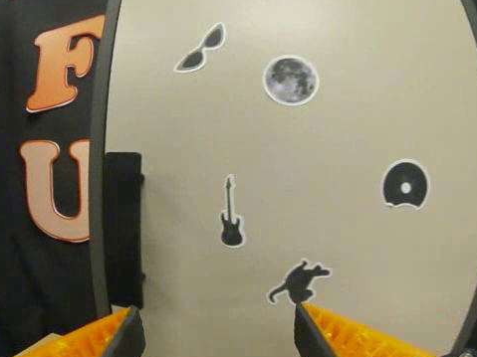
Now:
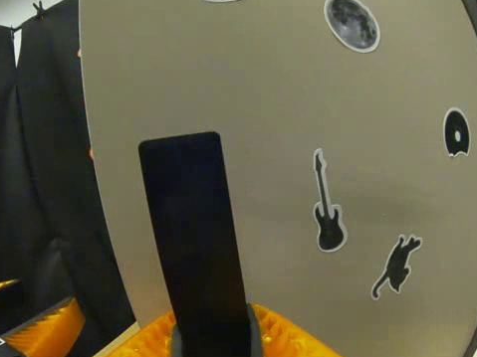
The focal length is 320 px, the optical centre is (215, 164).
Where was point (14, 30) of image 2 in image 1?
out of view
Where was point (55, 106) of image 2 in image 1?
out of view
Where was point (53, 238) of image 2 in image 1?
out of view
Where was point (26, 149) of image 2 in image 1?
out of view
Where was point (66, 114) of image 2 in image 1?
[5, 102]
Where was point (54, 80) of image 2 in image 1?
[4, 62]
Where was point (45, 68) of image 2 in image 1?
out of view
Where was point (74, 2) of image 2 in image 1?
out of view
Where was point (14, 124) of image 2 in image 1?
out of view
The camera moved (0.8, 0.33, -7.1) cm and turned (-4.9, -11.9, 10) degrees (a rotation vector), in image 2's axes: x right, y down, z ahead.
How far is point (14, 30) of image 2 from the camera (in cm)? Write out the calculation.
In image 1: out of view, so can't triangulate
Depth by eye ≈ 95.1 cm
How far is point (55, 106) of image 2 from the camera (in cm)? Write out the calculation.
In image 1: out of view, so can't triangulate
Depth by eye ≈ 89.1 cm
